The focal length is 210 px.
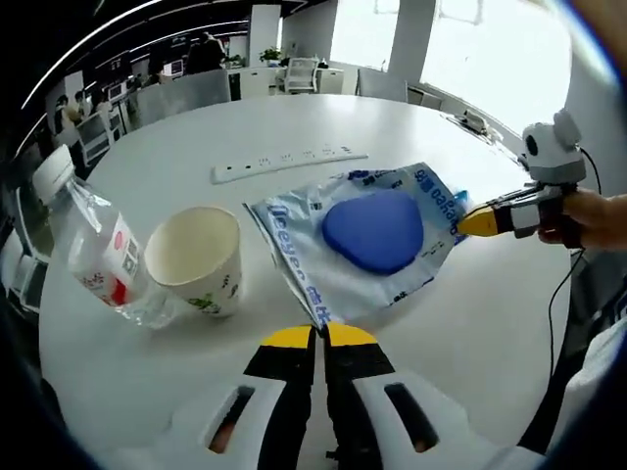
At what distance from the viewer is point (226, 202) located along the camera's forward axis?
26.0 cm

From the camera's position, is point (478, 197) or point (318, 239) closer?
point (318, 239)

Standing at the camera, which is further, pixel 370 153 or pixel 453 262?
pixel 370 153

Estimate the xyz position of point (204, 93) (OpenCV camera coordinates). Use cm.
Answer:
(-49.7, -60.0, 63.9)

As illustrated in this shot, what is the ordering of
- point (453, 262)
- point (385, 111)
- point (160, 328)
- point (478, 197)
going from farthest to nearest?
point (385, 111), point (478, 197), point (453, 262), point (160, 328)

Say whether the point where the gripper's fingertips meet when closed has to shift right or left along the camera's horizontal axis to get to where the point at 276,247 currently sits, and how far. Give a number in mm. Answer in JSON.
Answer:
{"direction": "left", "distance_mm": 26}

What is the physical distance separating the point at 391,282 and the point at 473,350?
0.141 m

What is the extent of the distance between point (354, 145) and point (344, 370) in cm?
43.0

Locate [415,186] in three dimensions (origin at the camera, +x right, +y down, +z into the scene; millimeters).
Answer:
(108, -52, 212)

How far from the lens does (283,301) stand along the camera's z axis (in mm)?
181

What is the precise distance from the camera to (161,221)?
0.224 meters

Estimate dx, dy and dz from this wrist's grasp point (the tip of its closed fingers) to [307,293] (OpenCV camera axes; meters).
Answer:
(-0.005, -0.013, 0.002)

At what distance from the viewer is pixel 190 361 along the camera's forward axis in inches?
5.00

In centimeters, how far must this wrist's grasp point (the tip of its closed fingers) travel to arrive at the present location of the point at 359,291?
3.7

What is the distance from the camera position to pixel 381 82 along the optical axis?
108.1 centimetres

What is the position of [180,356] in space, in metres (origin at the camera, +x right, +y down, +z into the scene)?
(-0.123, 0.110, 0.127)

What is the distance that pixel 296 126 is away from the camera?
0.460 m

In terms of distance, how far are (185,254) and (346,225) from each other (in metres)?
0.133

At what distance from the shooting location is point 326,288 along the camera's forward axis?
0.135 meters

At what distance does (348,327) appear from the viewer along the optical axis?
104 millimetres

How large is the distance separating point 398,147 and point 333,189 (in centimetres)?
35.0

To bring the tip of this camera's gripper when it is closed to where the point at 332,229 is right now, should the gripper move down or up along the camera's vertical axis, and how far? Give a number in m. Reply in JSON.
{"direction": "up", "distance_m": 0.053}

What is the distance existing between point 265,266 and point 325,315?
0.330 ft

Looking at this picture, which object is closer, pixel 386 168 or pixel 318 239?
pixel 318 239

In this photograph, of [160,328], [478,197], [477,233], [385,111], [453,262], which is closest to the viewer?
[160,328]

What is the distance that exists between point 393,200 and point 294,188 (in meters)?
0.147

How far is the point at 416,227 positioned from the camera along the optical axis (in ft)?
0.619
